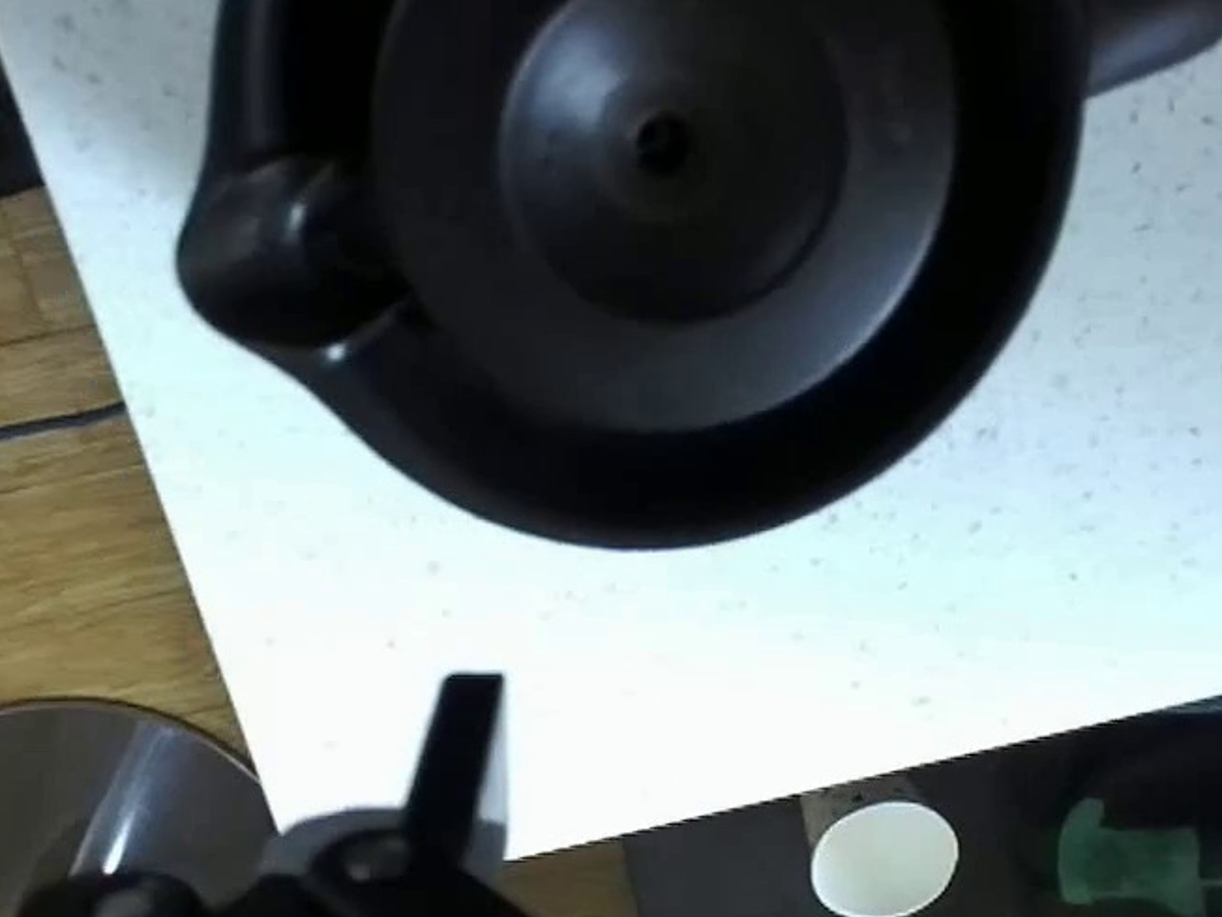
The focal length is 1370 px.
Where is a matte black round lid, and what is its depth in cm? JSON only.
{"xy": [670, 94], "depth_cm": 20.6}
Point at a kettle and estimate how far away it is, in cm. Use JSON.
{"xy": [636, 179], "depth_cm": 21.1}
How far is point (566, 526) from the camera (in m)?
0.236
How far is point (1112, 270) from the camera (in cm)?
40.6
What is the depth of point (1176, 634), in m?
0.464
